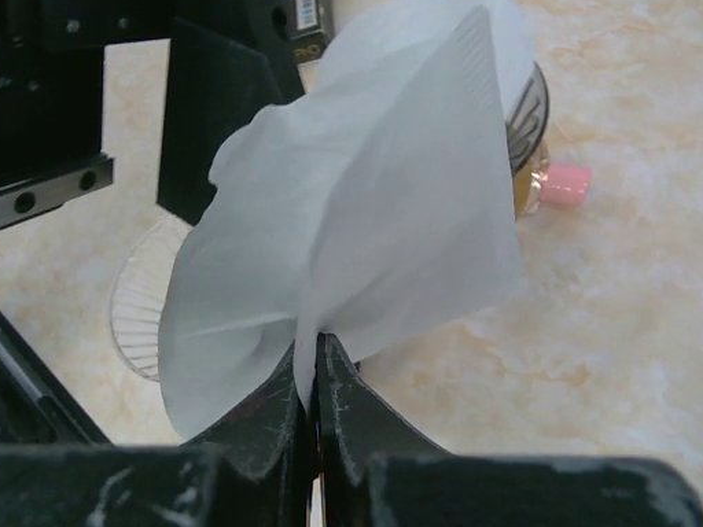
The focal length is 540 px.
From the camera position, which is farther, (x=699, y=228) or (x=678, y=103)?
(x=678, y=103)

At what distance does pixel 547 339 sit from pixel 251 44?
1.128ft

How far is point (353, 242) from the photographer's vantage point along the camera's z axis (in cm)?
14.3

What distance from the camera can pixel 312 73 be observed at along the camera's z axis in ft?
1.874

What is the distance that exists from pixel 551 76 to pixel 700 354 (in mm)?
269

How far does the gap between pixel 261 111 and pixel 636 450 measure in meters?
0.354

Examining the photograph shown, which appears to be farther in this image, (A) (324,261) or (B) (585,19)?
(B) (585,19)

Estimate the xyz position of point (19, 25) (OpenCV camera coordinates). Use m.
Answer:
(-0.072, -0.052, 0.114)

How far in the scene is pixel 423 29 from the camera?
240 mm

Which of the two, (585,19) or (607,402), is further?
(585,19)

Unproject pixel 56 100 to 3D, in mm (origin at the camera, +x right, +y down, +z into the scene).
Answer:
(-76, -42, 136)

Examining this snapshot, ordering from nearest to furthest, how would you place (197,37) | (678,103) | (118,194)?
(197,37) → (678,103) → (118,194)

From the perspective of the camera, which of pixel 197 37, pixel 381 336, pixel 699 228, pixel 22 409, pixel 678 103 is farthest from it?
pixel 22 409

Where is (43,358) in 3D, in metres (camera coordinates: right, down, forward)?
(-0.308, 0.095, 0.521)

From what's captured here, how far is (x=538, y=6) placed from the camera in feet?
1.743

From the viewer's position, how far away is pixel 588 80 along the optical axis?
48.5 cm

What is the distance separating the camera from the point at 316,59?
1.876 feet

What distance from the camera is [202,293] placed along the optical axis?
148mm

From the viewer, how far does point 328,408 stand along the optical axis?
0.092 metres

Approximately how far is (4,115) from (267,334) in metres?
0.083

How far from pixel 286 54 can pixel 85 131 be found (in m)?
0.061

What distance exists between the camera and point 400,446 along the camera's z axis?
0.076 m

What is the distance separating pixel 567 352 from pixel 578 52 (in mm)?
280
